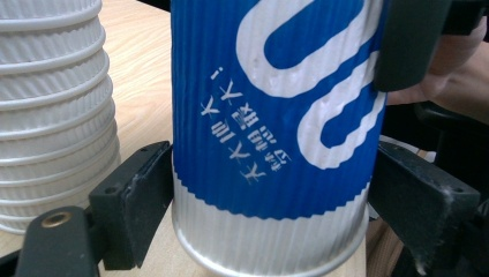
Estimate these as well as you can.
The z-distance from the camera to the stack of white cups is 0.116 m.
